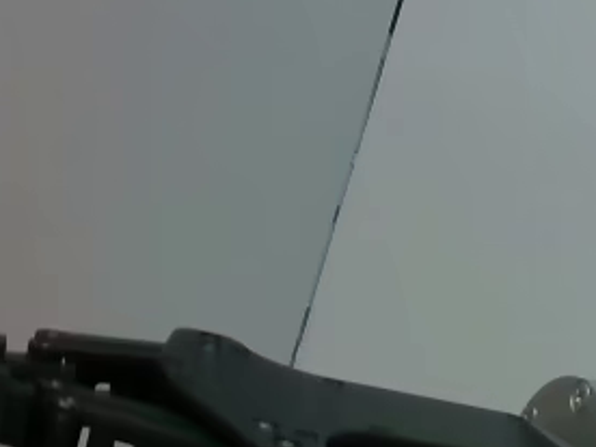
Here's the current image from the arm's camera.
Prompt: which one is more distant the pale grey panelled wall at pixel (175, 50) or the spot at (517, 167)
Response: spot at (517, 167)

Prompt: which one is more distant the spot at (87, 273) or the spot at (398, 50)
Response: spot at (398, 50)

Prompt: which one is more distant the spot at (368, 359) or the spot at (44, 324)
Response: spot at (368, 359)

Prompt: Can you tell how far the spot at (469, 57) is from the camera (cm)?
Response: 79.4

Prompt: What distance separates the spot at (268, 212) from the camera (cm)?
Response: 73.6

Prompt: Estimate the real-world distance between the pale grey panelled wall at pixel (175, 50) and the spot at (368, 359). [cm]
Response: 27.4

